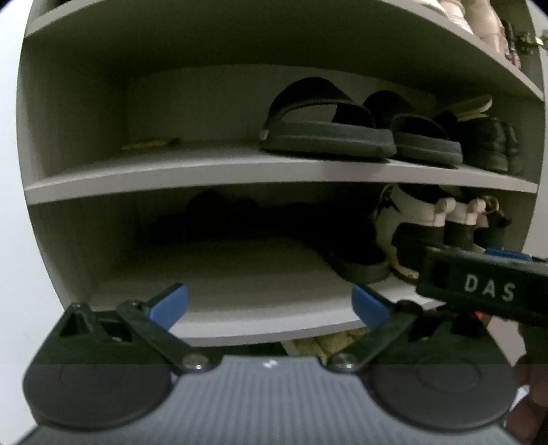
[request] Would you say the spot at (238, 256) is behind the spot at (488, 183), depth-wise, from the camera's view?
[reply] yes
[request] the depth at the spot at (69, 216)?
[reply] 24.5 cm
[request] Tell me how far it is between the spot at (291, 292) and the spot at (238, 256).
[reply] 12.1 cm
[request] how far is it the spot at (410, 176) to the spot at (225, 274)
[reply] 26.6 cm
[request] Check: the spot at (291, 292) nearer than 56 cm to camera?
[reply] yes
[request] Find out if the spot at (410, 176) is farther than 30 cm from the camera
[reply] no
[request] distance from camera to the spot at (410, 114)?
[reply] 23.9 cm
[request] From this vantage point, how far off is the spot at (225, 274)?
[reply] 35.3 cm
